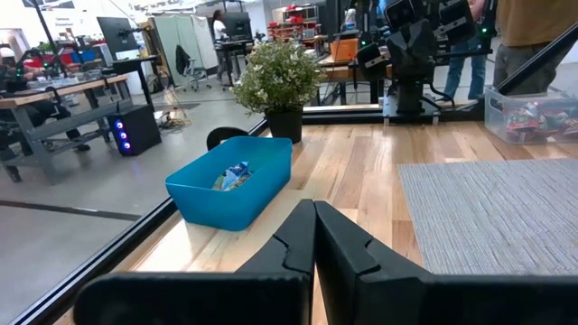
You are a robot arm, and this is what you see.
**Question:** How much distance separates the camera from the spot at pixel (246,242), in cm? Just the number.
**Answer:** 37.4

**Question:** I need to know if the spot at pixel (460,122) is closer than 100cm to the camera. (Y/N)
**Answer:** Y

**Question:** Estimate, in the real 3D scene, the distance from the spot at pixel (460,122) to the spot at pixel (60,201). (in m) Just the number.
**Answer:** 3.018

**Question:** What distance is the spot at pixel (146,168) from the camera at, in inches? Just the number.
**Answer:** 117.0

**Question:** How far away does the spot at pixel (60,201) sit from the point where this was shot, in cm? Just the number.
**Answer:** 248.9

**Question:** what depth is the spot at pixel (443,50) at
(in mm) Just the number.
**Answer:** 504

